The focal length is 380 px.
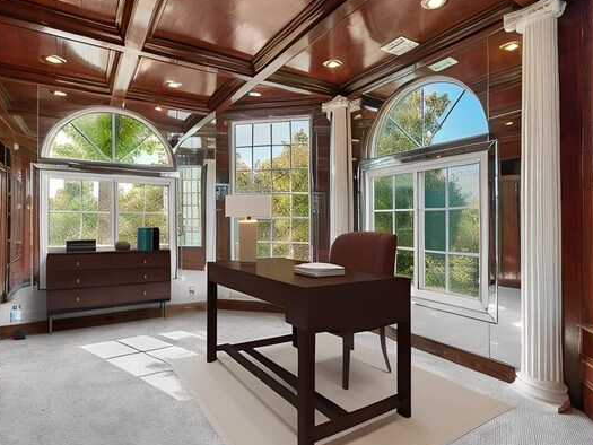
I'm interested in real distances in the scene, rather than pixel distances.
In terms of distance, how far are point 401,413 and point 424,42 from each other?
2981 mm

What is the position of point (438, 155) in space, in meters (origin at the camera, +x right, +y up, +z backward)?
(1.31, 0.62, -3.46)

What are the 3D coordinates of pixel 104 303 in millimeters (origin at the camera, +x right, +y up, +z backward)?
(-2137, -897, -4235)

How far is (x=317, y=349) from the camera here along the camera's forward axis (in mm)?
3468

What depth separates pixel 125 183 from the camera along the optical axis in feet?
15.6

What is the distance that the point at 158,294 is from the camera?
457 centimetres

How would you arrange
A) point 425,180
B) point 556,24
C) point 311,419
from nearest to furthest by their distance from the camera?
1. point 311,419
2. point 556,24
3. point 425,180

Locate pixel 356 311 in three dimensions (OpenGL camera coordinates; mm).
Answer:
(313, -462, -1978)

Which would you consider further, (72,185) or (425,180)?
(72,185)

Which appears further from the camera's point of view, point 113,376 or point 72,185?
point 72,185

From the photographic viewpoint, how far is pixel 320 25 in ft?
9.53

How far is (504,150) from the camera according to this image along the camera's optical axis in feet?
9.33

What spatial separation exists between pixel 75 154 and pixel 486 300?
4.61 metres

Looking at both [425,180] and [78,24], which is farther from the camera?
[425,180]

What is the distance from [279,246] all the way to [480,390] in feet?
9.45

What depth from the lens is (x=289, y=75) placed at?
406 cm

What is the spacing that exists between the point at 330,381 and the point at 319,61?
2.94 m

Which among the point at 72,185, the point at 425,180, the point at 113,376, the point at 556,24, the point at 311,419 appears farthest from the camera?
the point at 72,185

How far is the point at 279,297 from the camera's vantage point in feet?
6.85

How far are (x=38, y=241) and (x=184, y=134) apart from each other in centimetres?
209

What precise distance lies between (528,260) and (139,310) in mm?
4175

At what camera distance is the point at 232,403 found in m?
2.40

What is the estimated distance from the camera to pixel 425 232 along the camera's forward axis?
3.70 meters
